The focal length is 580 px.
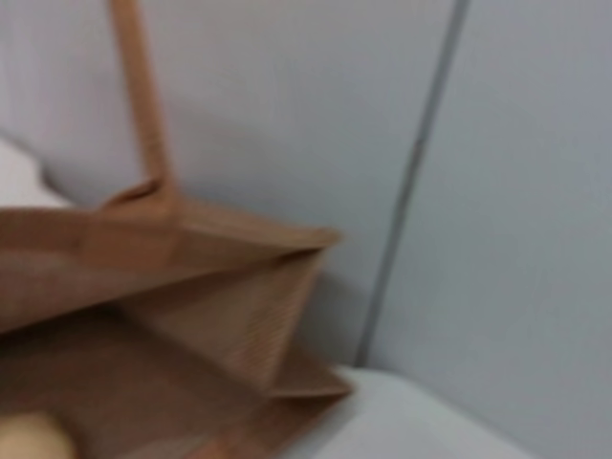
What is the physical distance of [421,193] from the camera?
0.321 m

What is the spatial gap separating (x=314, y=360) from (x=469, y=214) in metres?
0.155

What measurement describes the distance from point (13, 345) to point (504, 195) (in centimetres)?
31.0

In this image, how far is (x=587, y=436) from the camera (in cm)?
31.9

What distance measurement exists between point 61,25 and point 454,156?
33.9 cm

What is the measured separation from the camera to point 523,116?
0.891 ft

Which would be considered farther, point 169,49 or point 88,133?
point 88,133

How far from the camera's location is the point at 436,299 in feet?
1.125

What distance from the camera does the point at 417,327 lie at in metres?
0.360

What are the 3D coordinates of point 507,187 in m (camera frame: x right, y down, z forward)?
(0.097, -0.021, 0.290)

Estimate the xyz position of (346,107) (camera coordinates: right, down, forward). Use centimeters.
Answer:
(1.9, -7.0, 32.8)

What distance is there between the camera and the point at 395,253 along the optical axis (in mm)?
348

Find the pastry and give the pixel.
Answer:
(32, 435)

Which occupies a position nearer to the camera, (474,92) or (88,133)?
(474,92)

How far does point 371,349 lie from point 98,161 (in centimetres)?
28.8

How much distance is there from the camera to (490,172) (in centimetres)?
29.2

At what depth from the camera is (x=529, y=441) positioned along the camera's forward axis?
345 mm

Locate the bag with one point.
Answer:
[190, 306]

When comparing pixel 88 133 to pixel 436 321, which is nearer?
pixel 436 321
